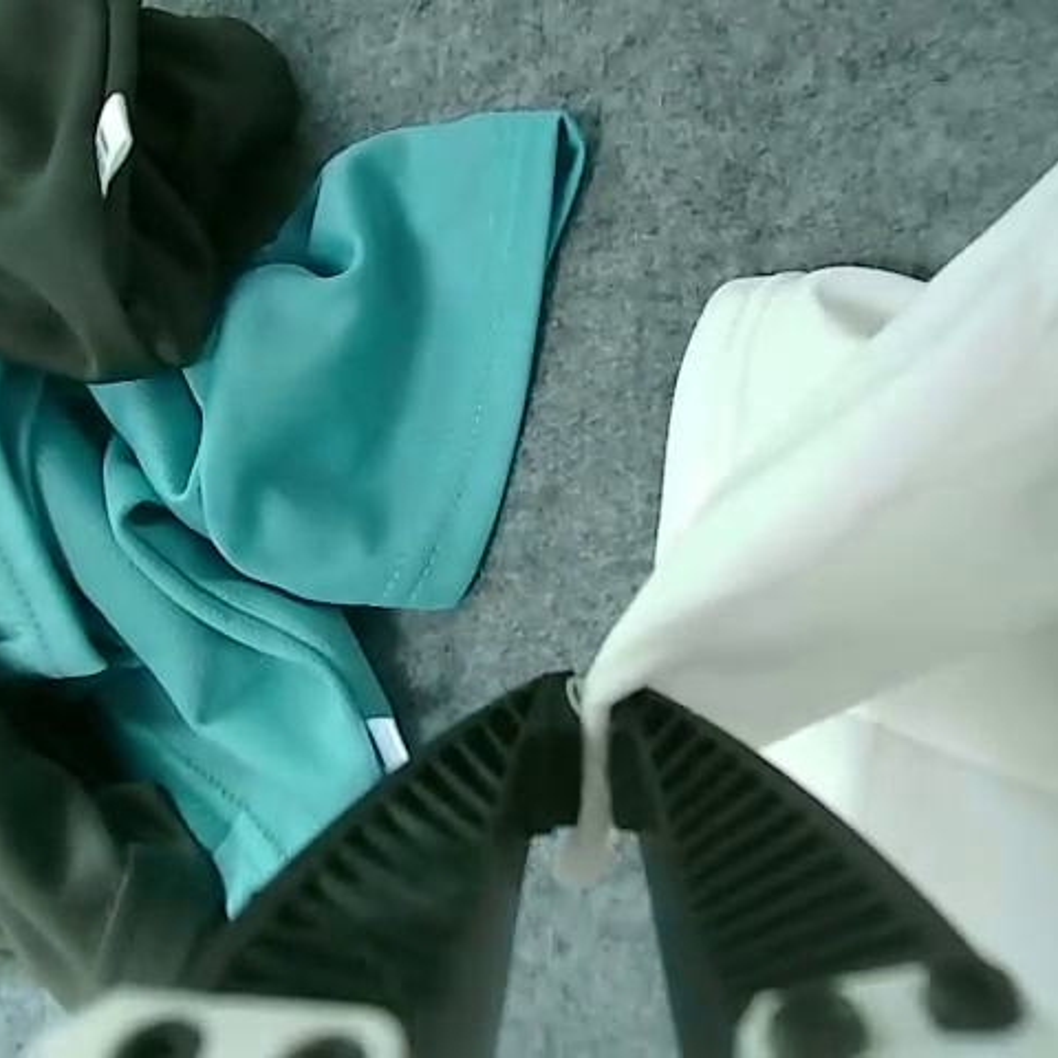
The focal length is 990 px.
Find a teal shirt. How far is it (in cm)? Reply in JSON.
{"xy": [150, 534], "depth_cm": 20.0}
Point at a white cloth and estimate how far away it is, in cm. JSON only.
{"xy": [1023, 505], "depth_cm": 15.0}
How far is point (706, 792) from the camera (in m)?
0.10
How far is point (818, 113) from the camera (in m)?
0.20
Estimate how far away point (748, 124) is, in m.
0.20
